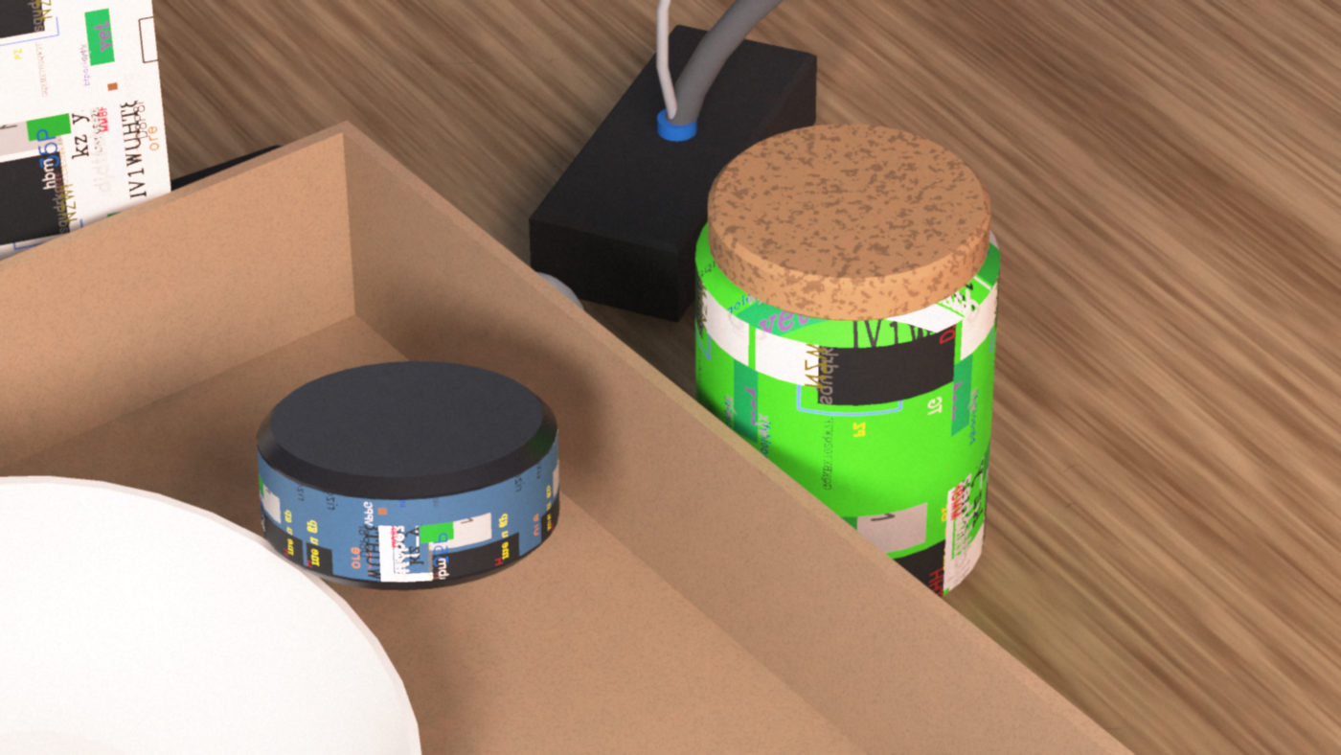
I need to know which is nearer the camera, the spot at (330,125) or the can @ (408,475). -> the can @ (408,475)
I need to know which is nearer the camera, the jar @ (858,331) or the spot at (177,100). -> the jar @ (858,331)
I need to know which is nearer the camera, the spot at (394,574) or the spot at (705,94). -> the spot at (394,574)
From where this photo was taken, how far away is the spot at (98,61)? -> 1176 mm
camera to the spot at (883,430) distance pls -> 1108 mm
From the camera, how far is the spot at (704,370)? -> 1131 mm
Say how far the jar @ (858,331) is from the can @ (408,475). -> 133 mm
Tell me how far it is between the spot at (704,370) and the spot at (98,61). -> 210 mm
